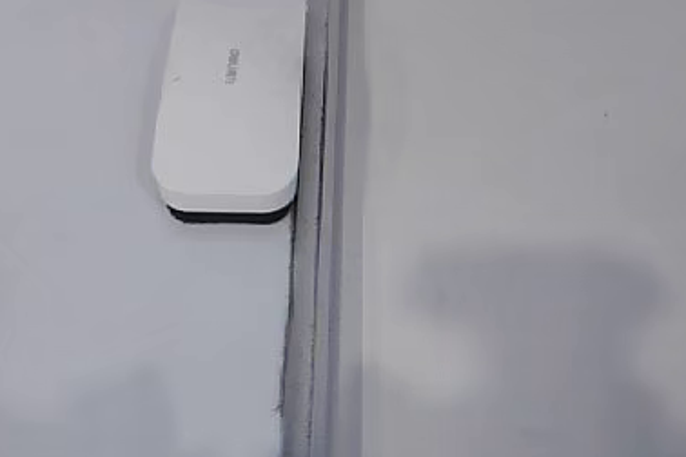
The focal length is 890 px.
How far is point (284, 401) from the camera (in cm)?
33.8
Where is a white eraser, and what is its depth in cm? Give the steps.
Pixel: (224, 164)
Edges: (161, 103), (300, 110)
Apparent span = sqrt((300 - 161)**2 + (110 - 103)**2) = 139 px
Physical span ~ 6.1 cm
Distance from the camera = focal length * physical span / apparent span = 890 * 6.1 / 139 = 39.1 cm
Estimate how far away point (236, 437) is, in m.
0.329
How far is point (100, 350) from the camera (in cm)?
35.2
